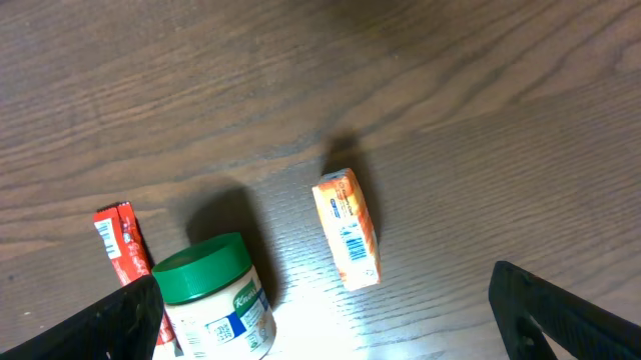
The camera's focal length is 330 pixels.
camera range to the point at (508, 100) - 9.5in.
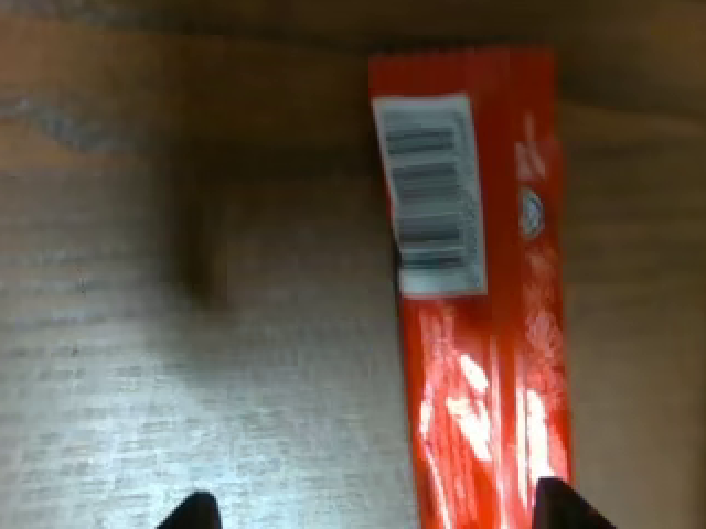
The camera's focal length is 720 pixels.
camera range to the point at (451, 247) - 4.7in.
